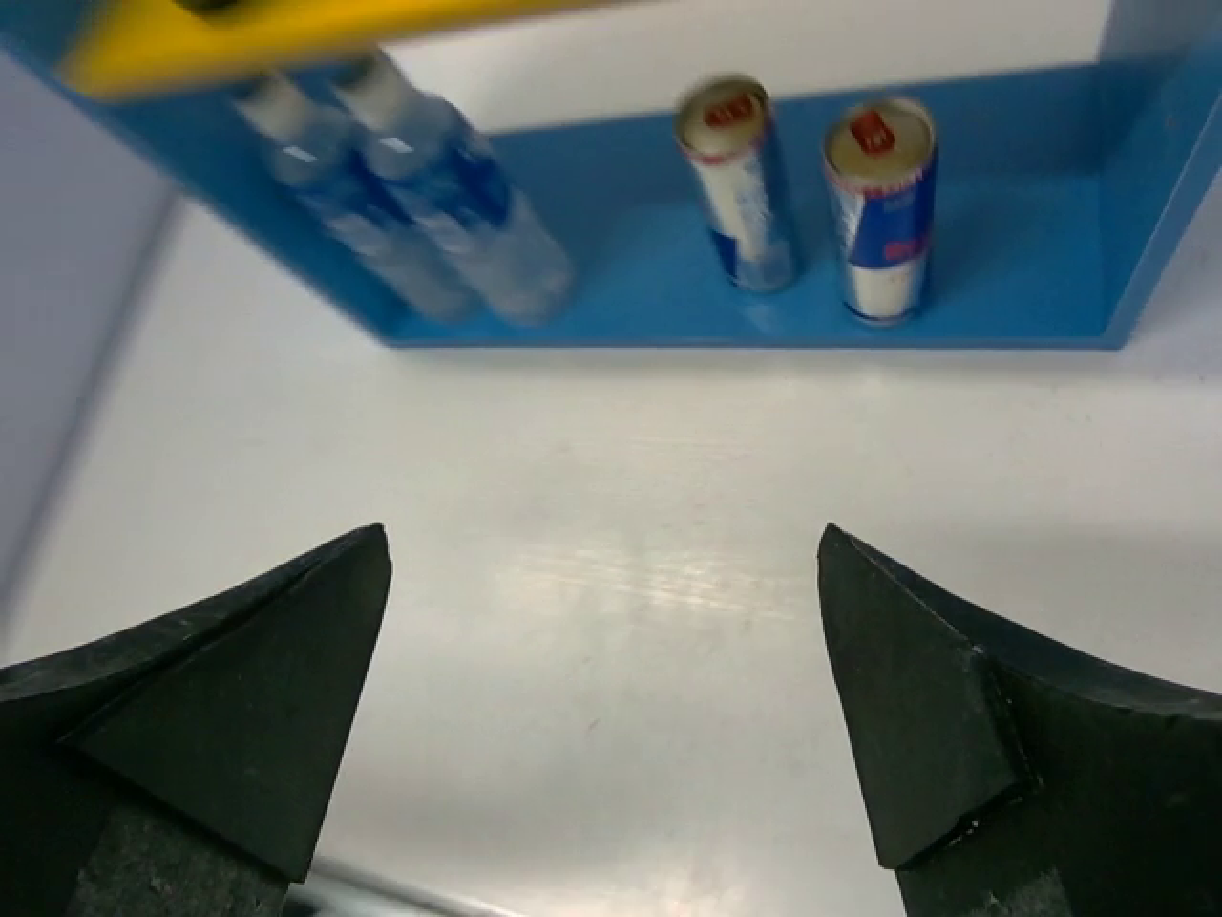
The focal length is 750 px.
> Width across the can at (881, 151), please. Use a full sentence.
The can at (881, 151) measures 47 millimeters across.
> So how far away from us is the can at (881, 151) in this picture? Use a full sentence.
From the look of it, the can at (881, 151) is 344 millimeters from the camera.
